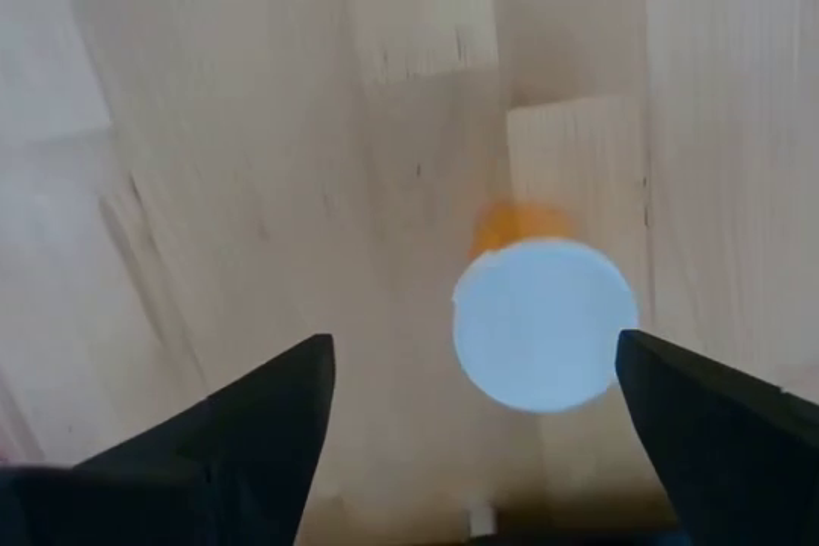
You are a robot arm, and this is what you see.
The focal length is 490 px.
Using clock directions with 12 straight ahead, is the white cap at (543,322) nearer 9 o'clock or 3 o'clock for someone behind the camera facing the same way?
3 o'clock
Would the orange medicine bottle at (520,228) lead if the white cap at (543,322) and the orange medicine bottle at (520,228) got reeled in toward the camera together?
no
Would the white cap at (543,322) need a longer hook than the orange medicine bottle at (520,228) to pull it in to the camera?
no
